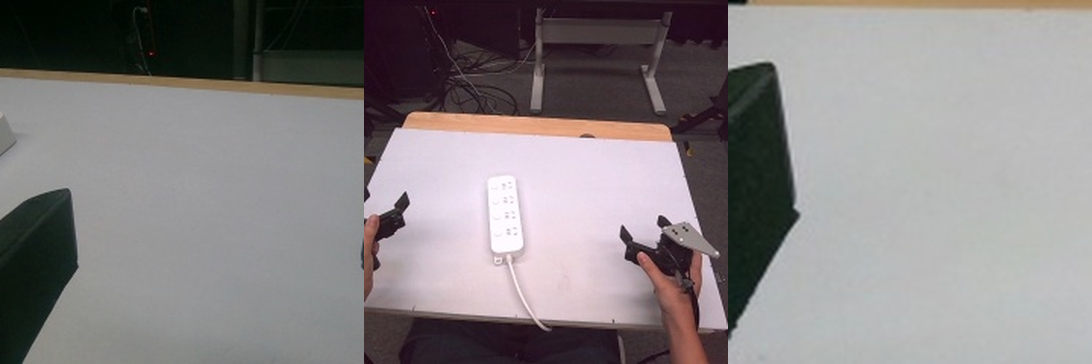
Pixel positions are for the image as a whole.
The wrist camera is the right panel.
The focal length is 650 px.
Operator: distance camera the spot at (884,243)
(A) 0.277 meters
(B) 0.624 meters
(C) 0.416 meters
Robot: (A)
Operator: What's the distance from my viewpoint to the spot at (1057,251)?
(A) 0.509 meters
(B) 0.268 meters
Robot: (B)
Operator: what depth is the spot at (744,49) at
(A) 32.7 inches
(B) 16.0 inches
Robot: (B)
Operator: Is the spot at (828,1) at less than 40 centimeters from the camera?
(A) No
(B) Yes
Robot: (A)
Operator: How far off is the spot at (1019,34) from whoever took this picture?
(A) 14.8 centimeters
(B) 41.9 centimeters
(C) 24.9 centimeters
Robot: (B)
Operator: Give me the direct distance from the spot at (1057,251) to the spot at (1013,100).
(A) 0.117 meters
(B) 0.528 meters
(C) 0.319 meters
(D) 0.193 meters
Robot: (A)
